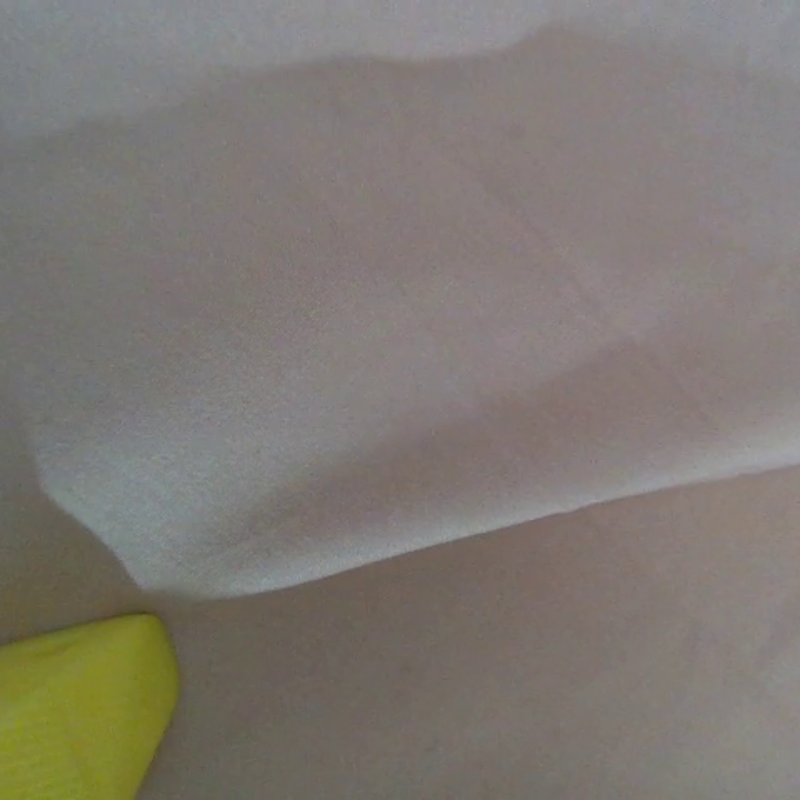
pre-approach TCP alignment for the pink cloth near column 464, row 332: Left by 0.2 inches, up by 1.3 inches.
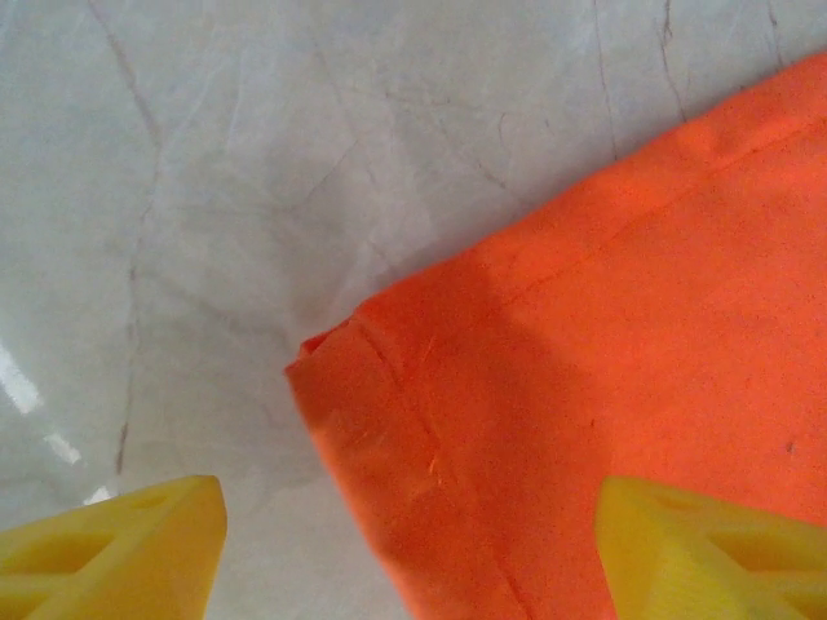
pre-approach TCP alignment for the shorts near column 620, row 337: Right by 2.0 inches, up by 0.5 inches.
